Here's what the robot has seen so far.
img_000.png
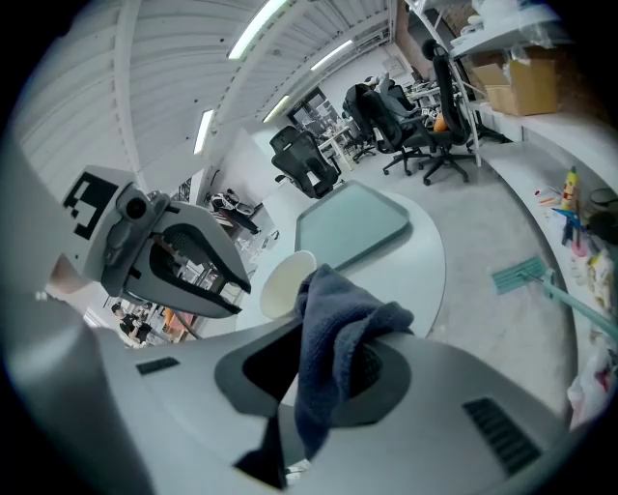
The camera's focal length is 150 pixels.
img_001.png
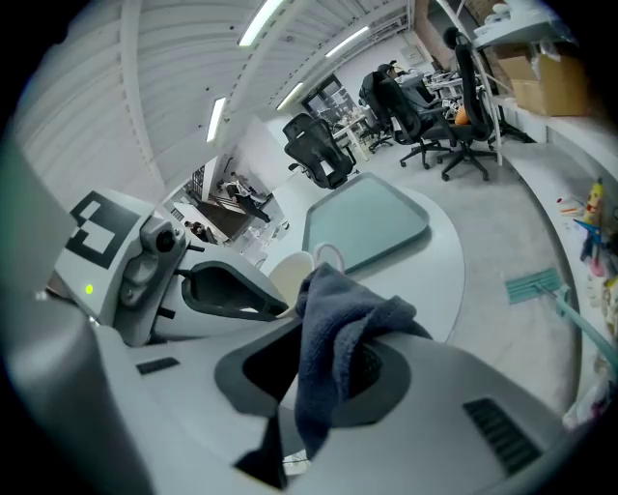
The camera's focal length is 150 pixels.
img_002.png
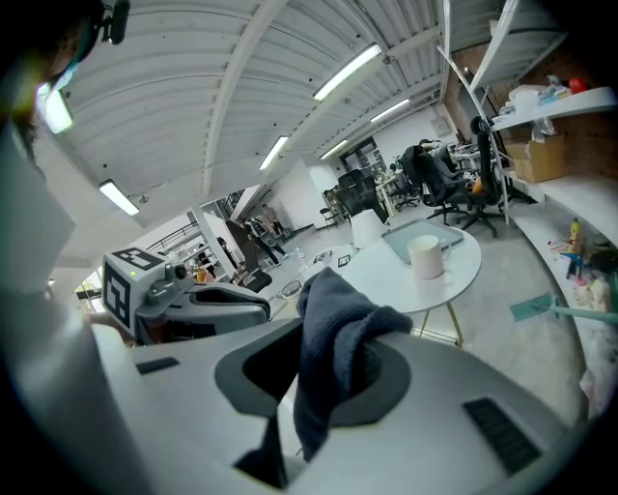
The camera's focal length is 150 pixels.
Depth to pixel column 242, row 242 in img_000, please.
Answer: It's 1.22 m away.
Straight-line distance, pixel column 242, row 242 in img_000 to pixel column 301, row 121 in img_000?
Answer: ~5.07 m
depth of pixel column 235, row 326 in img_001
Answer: It's about 0.09 m away.
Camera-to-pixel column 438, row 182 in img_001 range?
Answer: That's 1.01 m.
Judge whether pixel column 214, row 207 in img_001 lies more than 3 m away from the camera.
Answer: yes
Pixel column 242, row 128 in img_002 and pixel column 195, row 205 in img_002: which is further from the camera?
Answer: The more distant is pixel column 195, row 205 in img_002.
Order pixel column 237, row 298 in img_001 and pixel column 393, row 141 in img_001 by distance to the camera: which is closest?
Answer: Pixel column 237, row 298 in img_001.
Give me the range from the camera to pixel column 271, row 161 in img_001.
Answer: Pixel column 271, row 161 in img_001 sits about 3.92 m away.
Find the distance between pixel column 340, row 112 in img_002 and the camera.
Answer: Maybe 2.88 m.
